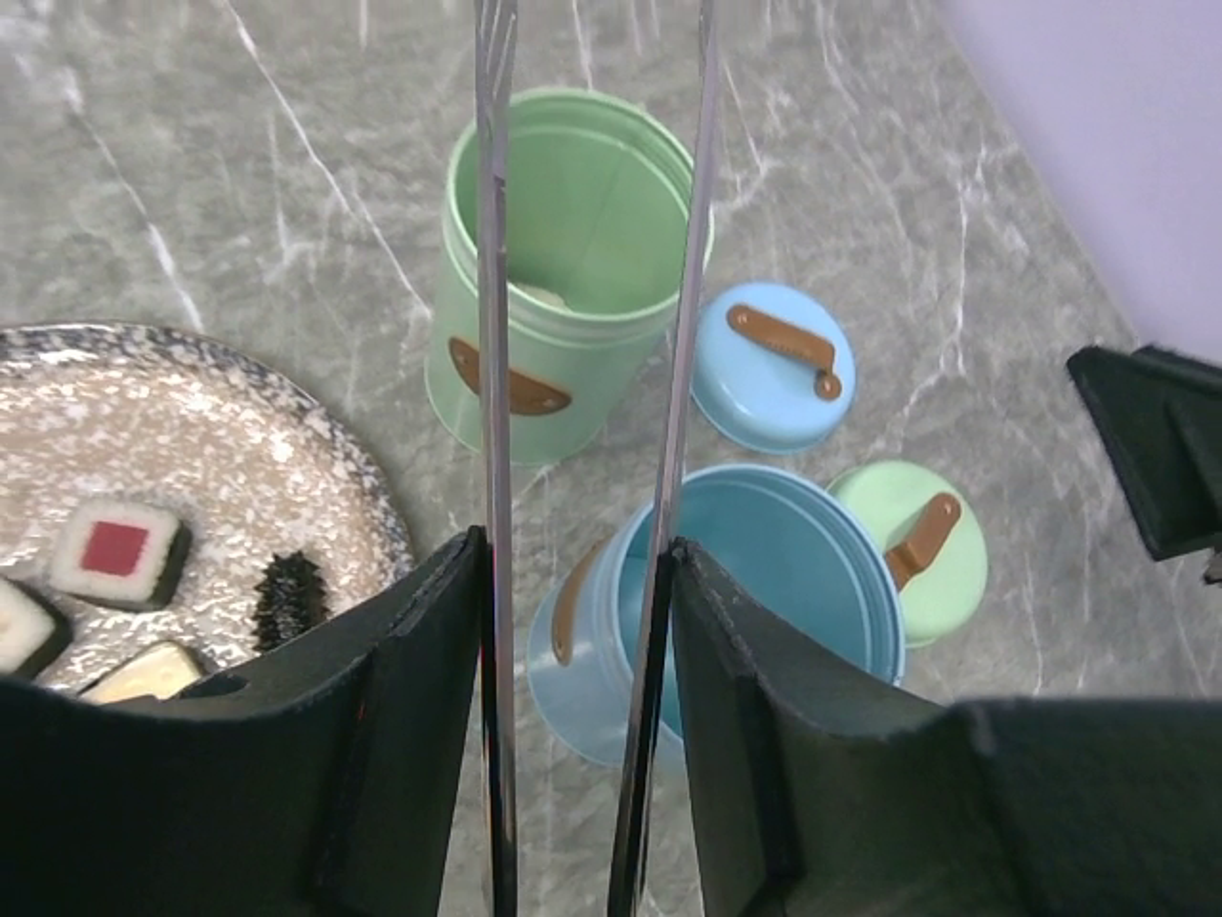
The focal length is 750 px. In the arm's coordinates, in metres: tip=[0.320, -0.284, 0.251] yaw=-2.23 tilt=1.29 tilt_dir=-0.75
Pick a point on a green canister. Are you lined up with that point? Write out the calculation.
Green canister: at (600, 176)
Where the gripper would land if it went straight down: (453, 679)
Offset right in the image: about 0.032 m
Offset up in the image: about 0.204 m
Image right, in the arm's axes = (cos(yaw), sin(yaw)) = (cos(-2.23), sin(-2.23)) = (-0.612, -0.790)
Image up, in the arm's axes = (-sin(yaw), cos(yaw)) = (0.790, -0.612)
Move = offset right * image right + offset up * image up = 0.032 * (-0.612, -0.790) + 0.204 * (0.790, -0.612) = (0.142, -0.150) m
New position = tip + move = (0.320, -0.284) + (0.142, -0.150) = (0.462, -0.434) m
Distance to move = sqrt(0.142^2 + (-0.150)^2) = 0.207 m
Lined up (within 0.02 m)? 0.207 >= 0.02, so no
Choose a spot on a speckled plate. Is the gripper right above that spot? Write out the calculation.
Speckled plate: at (155, 415)
Where the gripper would land if it went straight down: (453, 679)
Offset right in the image: about -0.153 m
Offset up in the image: about 0.112 m
Image right, in the arm's axes = (cos(yaw), sin(yaw)) = (cos(-2.23), sin(-2.23)) = (-0.612, -0.790)
Image up, in the arm's axes = (-sin(yaw), cos(yaw)) = (0.790, -0.612)
Move = offset right * image right + offset up * image up = -0.153 * (-0.612, -0.790) + 0.112 * (0.790, -0.612) = (0.182, 0.052) m
New position = tip + move = (0.320, -0.284) + (0.182, 0.052) = (0.502, -0.232) m
Distance to move = sqrt(0.182^2 + 0.052^2) = 0.189 m
Lined up (within 0.02 m)? 0.189 >= 0.02, so no
